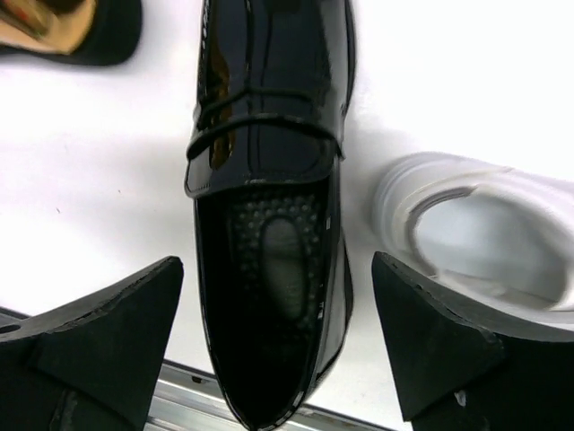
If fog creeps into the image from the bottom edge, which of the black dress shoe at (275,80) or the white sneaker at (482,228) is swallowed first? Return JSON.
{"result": "the white sneaker"}
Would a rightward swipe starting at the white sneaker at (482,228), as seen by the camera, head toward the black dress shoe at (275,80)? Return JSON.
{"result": "no"}
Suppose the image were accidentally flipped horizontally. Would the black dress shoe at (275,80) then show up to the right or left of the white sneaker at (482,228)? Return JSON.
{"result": "right"}
